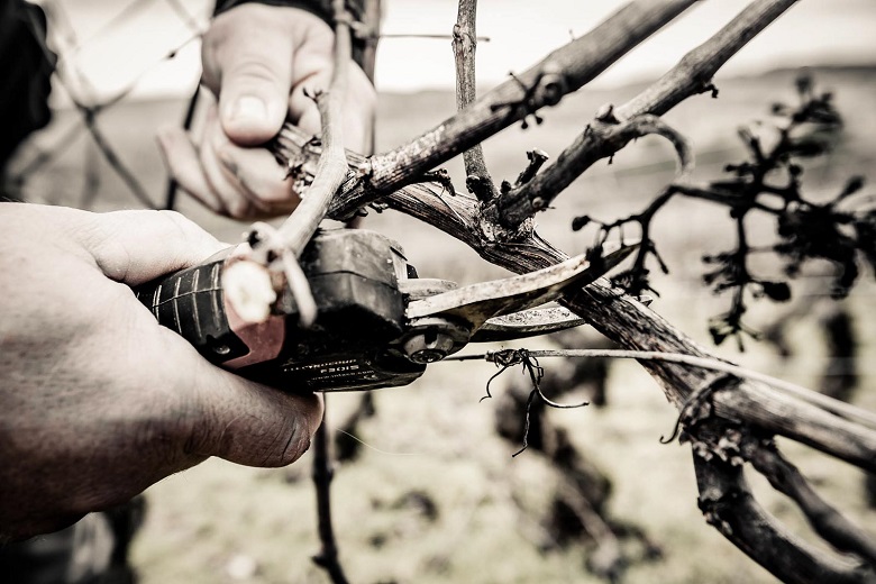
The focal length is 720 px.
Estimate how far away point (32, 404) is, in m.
0.248
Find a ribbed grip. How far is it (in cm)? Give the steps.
Position in the image: (194, 310)
Edge pixels: (163, 276), (238, 356)
Size in the image = sqrt((238 - 163)**2 + (356 - 276)**2) = 110 px
Actual size ~ 4.4 cm
Depth = focal length * actual size / size in the image = 720 * 4.4 / 110 = 28.8 cm
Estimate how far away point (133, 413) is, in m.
0.265
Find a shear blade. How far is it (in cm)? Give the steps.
Position in the image: (516, 290)
Edge pixels: (408, 317), (635, 247)
Size in the image = sqrt((635 - 408)**2 + (317 - 247)**2) = 238 px
Actual size ~ 9.0 cm
Depth = focal length * actual size / size in the image = 720 * 9.0 / 238 = 27.2 cm
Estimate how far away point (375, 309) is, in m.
0.263
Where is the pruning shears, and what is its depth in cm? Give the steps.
Position in the image: (364, 313)
Edge pixels: (162, 324), (633, 246)
Size in the image = sqrt((633 - 162)**2 + (324 - 246)**2) = 477 px
Actual size ~ 18.8 cm
Depth = focal length * actual size / size in the image = 720 * 18.8 / 477 = 28.4 cm
